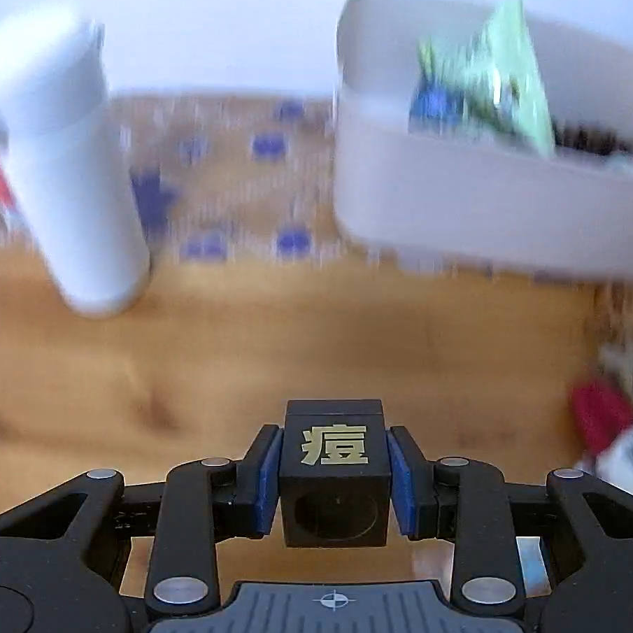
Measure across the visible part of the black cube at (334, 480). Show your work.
Real size ~ 4.0 cm
Edges: (334, 400), (334, 548)
Size in the image = 548 - 400 = 148 px
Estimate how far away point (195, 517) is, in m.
0.080
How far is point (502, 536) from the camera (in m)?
0.075
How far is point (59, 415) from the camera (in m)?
0.297
